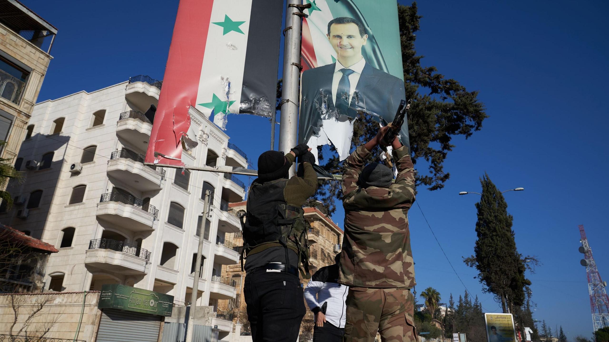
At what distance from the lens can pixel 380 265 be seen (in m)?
3.27

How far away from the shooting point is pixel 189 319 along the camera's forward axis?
815 inches

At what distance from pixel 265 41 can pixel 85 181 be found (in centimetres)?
2309

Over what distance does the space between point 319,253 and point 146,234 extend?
84.8 feet

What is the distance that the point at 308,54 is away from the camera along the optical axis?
17.4ft

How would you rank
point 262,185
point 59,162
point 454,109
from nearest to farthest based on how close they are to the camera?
point 262,185 → point 454,109 → point 59,162

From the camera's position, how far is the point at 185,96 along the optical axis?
188 inches

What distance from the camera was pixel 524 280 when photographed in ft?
103

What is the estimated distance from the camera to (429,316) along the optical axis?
78.8 metres

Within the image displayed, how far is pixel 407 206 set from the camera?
3514mm

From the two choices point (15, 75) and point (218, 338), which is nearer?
point (15, 75)

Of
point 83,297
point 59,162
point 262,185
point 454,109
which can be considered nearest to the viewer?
point 262,185

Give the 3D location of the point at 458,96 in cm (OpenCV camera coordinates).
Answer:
(423, -206, 1091)

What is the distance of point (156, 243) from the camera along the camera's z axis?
79.3 feet

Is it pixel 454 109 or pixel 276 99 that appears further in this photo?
pixel 454 109

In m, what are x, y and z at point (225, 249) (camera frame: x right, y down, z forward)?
(-5.98, 5.93, 29.98)

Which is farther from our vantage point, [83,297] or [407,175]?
[83,297]

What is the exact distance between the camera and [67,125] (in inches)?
1062

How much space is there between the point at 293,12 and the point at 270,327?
3.73 metres

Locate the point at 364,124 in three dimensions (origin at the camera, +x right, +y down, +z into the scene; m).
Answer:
(1.55, -1.20, 10.23)

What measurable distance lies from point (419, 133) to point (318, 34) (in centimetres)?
587

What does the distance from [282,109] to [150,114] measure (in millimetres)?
1835

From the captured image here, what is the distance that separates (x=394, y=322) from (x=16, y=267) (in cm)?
2235
